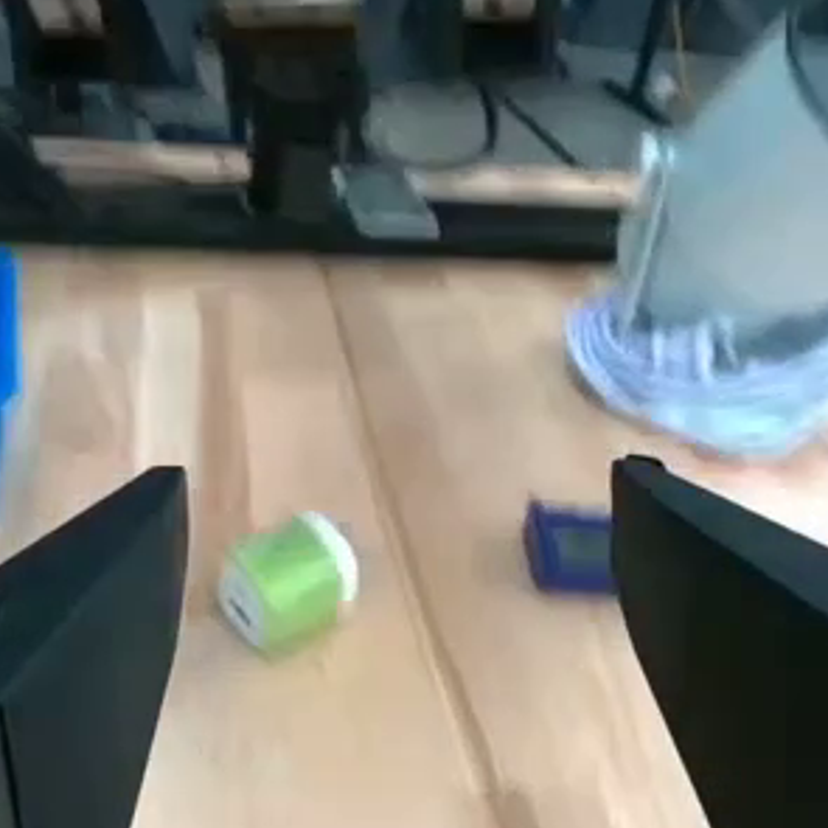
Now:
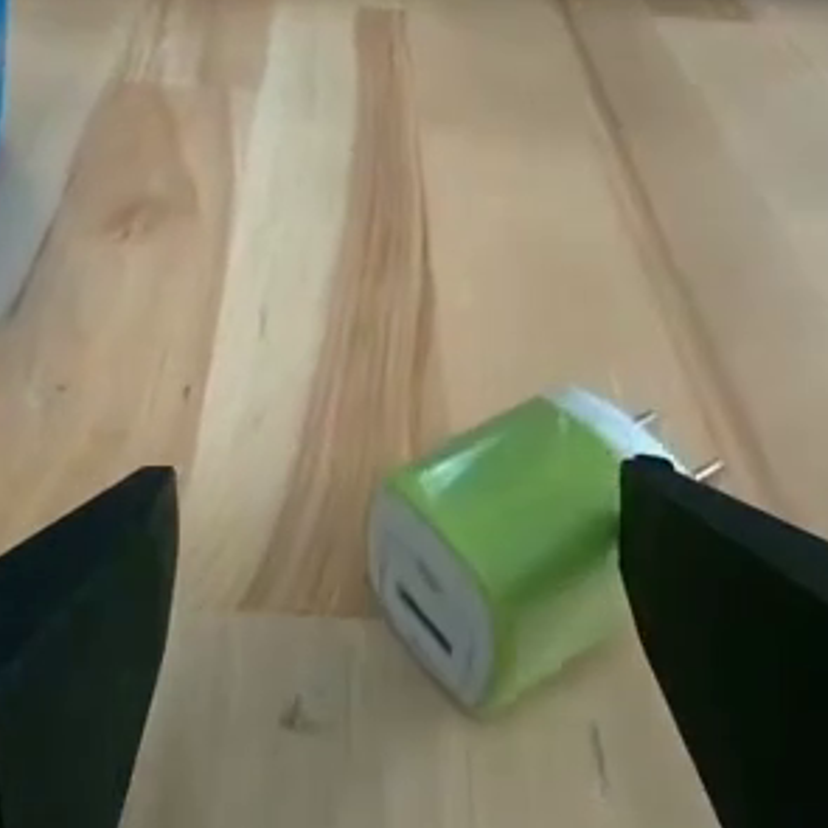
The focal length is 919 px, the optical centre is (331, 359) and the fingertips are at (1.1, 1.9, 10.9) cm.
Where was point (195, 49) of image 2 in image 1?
[98, 331]
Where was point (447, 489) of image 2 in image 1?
[249, 555]
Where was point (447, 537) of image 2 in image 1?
[251, 576]
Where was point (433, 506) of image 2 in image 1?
[244, 561]
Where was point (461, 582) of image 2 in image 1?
[256, 597]
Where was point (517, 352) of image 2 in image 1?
[288, 500]
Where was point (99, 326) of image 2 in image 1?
[68, 501]
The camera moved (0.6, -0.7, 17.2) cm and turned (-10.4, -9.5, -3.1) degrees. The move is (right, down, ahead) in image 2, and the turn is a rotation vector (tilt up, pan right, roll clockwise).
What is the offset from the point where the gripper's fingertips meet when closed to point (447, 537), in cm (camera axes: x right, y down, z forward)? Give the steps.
Match in image 1: (251, 576)
Lens distortion: small
Without the rotation = (251, 576) rotated by (10.4, 9.5, 3.1) degrees = (397, 404)
Shift in y = 404 - 537 = -133 px
Pixels from centre = 404 - 359 = 45 px
Depth = (focal length · move down - pixels from centre · move ahead) / shift = (919 · (-0.7) - 45 · 17.2) / (-133) = (-643.3 - 774) / (-133) = -1417.3 / (-133) = 10.7 cm
Right of the camera = (x - centre x) · depth / focal length = (447 - 331) · 10.7 / 919 = 1.4 cm
Down from the camera = (y - centre y) · depth / focal length = (537 - 359) · 10.7 / 919 = 2.1 cm
Offset = (right, down, depth) - fingertips = (1.4, 2.1, 10.7) - (1.1, 1.9, 10.9) = (0.3, 0.2, -0.2) cm
Between the fingers? yes
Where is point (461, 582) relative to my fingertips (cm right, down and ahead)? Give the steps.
Match in image 1: (256, 597)
Lens distortion: small
Without the rotation = (256, 597) rotated by (10.4, 9.5, 3.1) degrees = (401, 425)
Shift in y = 425 - 582 = -157 px
Pixels from centre = 425 - 359 = 66 px
Depth = (focal length · move down - pixels from centre · move ahead) / shift = (919 · (-0.7) - 66 · 17.2) / (-157) = (-643.3 - 1135.2) / (-157) = -1778.5 / (-157) = 11.3 cm
Right of the camera = (x - centre x) · depth / focal length = (461 - 331) · 11.3 / 919 = 1.6 cm
Down from the camera = (y - centre y) · depth / focal length = (582 - 359) · 11.3 / 919 = 2.7 cm
Offset = (right, down, depth) - fingertips = (1.6, 2.7, 11.3) - (1.1, 1.9, 10.9) = (0.5, 0.8, 0.4) cm
Between the fingers? yes
